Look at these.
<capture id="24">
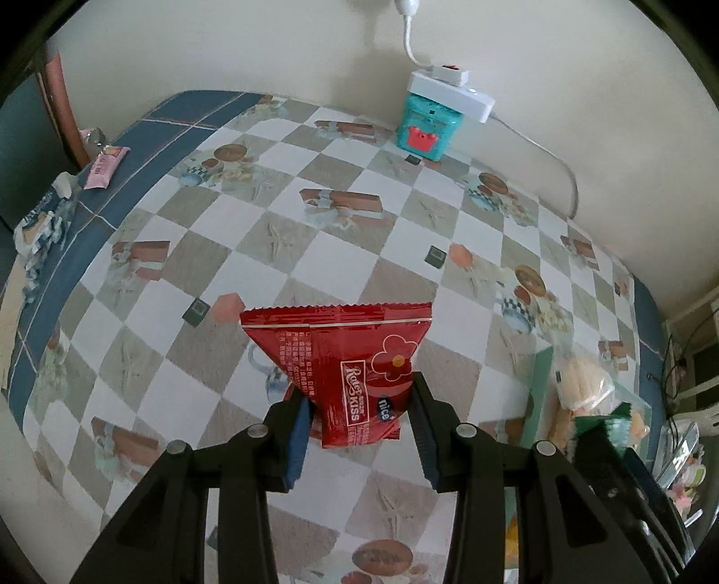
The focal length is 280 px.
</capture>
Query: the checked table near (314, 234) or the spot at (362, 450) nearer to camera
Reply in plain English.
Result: Of the spot at (362, 450) and the checked table near (314, 234), the one nearer the lens is the spot at (362, 450).
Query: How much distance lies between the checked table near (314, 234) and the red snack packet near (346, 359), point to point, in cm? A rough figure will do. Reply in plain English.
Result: The checked table near (314, 234) and the red snack packet near (346, 359) sit about 20 centimetres from each other.
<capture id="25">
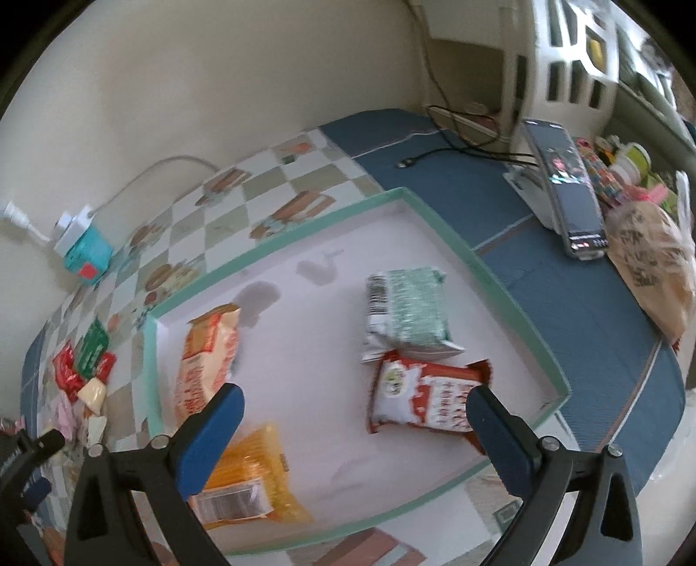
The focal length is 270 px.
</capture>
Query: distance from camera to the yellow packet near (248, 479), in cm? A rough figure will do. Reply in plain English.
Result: From the viewpoint of this photo, the yellow packet near (248, 479) is 13 centimetres away.
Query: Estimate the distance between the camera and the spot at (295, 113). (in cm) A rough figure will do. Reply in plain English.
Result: In camera coordinates, the spot at (295, 113) has a depth of 39 centimetres.
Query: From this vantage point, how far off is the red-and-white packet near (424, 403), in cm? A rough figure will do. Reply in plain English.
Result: The range from the camera to the red-and-white packet near (424, 403) is 15 centimetres.
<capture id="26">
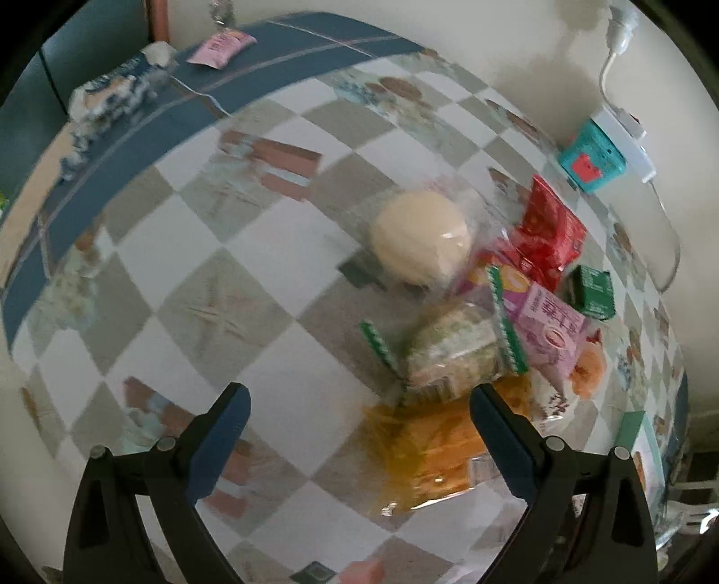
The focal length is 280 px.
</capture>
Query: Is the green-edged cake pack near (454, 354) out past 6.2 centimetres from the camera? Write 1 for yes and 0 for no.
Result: 1
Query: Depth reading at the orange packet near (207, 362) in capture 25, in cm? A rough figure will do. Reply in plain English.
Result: The orange packet near (207, 362) in capture 25 lies at roughly 17 centimetres from the camera.
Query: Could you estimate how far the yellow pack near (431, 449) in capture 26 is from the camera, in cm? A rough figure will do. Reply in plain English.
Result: The yellow pack near (431, 449) in capture 26 has a depth from the camera of 11 centimetres.
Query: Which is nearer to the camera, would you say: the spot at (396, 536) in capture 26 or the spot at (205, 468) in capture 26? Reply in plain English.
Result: Of the spot at (205, 468) in capture 26 and the spot at (396, 536) in capture 26, the one nearer the lens is the spot at (205, 468) in capture 26.
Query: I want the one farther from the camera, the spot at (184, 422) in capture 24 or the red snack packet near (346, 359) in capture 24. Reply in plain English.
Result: When the spot at (184, 422) in capture 24 and the red snack packet near (346, 359) in capture 24 are compared by camera distance, the farther is the spot at (184, 422) in capture 24.
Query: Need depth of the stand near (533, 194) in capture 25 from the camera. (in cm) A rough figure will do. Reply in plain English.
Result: The stand near (533, 194) in capture 25 sits 25 centimetres from the camera.
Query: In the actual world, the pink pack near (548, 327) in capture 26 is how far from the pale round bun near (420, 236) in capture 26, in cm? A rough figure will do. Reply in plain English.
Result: Between the pink pack near (548, 327) in capture 26 and the pale round bun near (420, 236) in capture 26, the distance is 9 centimetres.
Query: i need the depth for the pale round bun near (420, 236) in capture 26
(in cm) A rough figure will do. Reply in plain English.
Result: Looking through the camera, the pale round bun near (420, 236) in capture 26 is about 14 centimetres away.
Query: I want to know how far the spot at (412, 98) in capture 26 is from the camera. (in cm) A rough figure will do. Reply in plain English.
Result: Along the camera's viewing axis, the spot at (412, 98) in capture 26 is 23 centimetres out.
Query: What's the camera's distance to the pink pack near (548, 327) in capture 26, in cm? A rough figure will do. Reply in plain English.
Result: Looking through the camera, the pink pack near (548, 327) in capture 26 is about 13 centimetres away.
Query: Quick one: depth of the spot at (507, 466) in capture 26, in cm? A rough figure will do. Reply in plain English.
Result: The spot at (507, 466) in capture 26 sits 7 centimetres from the camera.
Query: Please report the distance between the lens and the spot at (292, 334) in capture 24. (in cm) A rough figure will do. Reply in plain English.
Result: The depth at the spot at (292, 334) in capture 24 is 10 centimetres.
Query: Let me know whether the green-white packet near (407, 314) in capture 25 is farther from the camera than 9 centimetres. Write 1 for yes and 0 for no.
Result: 1
